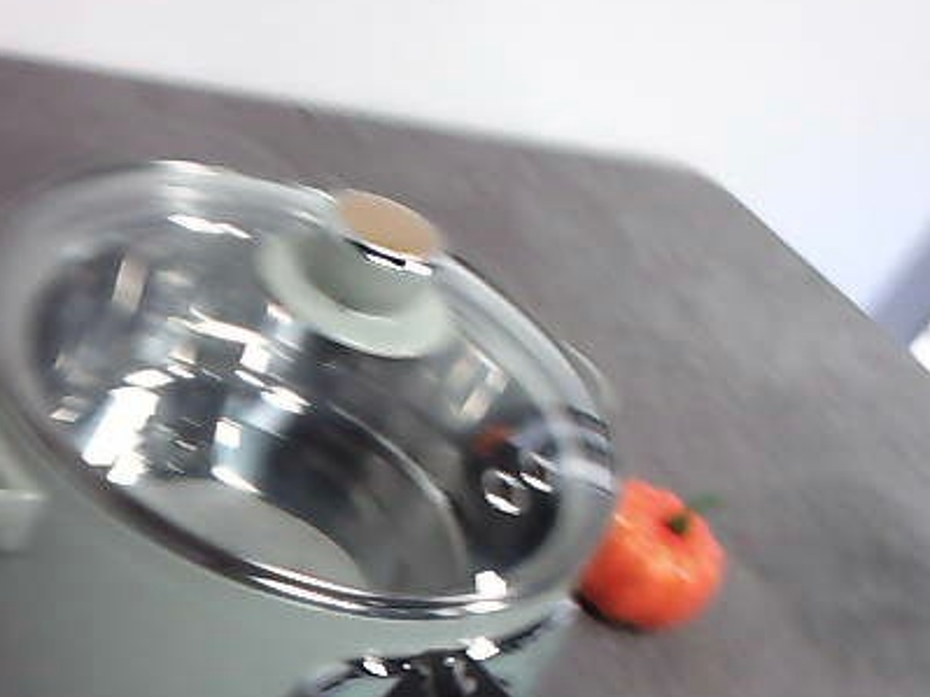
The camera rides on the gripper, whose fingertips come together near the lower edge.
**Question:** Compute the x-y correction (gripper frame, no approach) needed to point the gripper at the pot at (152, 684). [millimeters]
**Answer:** left by 89, down by 102

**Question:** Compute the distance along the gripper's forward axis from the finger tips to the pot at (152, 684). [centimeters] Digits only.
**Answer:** 16.6

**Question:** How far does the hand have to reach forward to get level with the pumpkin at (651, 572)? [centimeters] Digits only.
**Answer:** 37.4

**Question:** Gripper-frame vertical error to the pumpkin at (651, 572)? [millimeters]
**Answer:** down by 166

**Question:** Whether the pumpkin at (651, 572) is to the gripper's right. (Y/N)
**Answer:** Y

